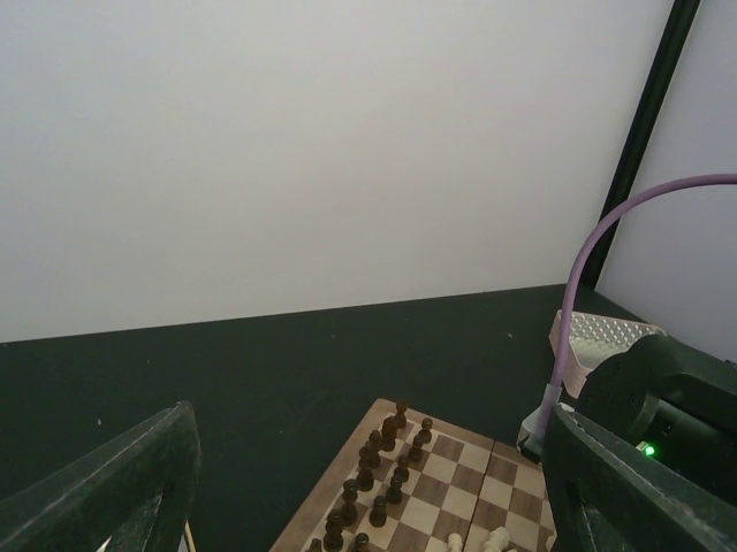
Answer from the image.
Between the point at (674, 423) and the point at (154, 104), the lens is nearest to the point at (674, 423).
Between the point at (191, 145) and the point at (101, 454), the lens is nearest to the point at (101, 454).
The image puts the point at (323, 59) at a depth of 62.8cm.
From the lens, the point at (9, 131) is about 53.4cm away.
Relative to the camera, the point at (259, 378) sits at a depth of 59.7cm.
The distance of the point at (191, 145) from the point at (101, 454) is about 62.0cm.
The distance separating the point at (9, 131) and the point at (154, 104) is roughly 16.7cm.
